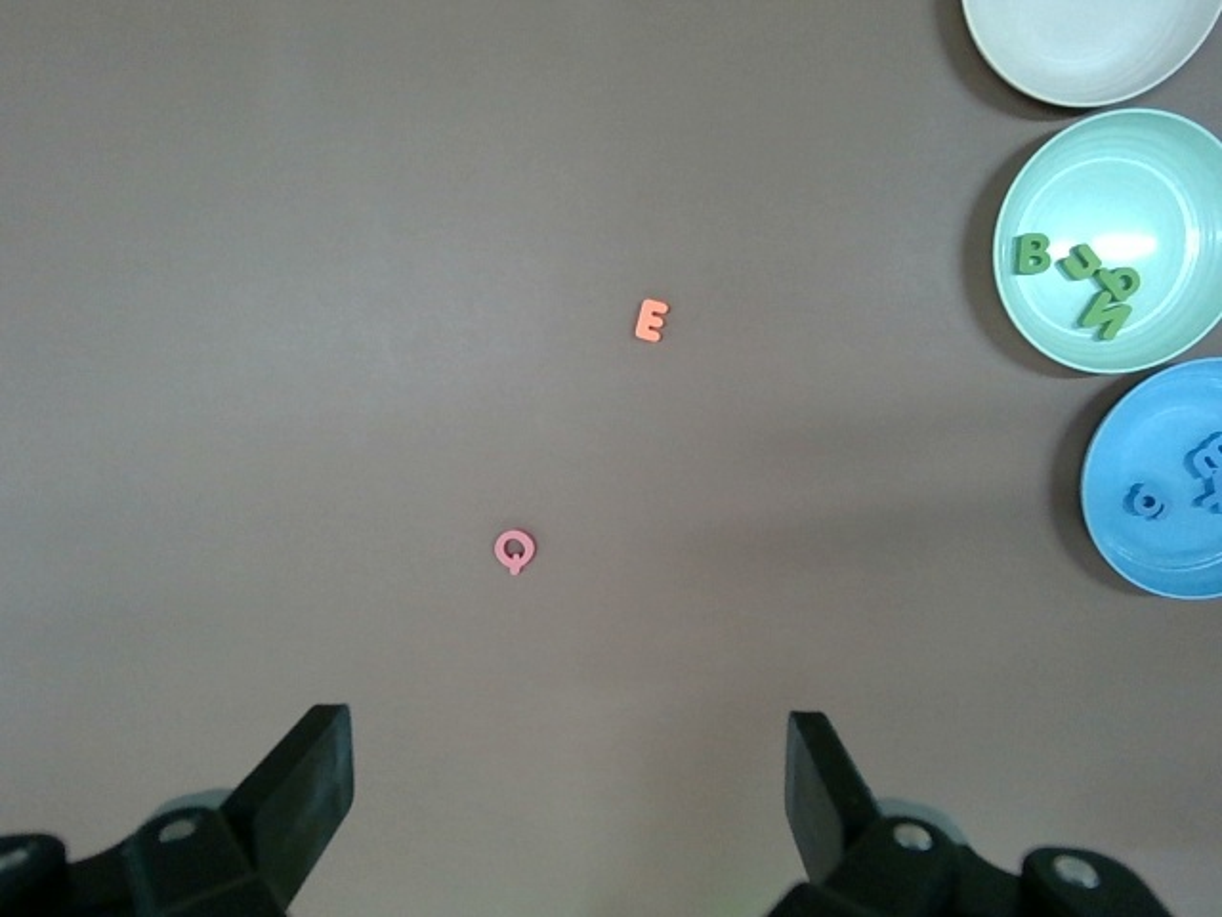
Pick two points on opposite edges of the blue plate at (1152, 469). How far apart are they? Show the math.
Actual size ≈ 17.6 cm
Edges: (1151, 379), (1151, 591)
Apparent size = 591 − 379 = 212 px
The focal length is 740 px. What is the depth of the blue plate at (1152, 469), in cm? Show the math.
Distance from the camera = focal length × actual size ÷ apparent size = 740 × 17.6 ÷ 212 = 61.4 cm
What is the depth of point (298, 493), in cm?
63.1
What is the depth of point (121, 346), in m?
0.614
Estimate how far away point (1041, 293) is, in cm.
59.1
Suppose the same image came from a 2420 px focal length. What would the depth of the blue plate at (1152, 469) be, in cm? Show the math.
Distance from the camera = focal length × actual size ÷ apparent size = 2420 × 17.6 ÷ 212 = 200.9 cm
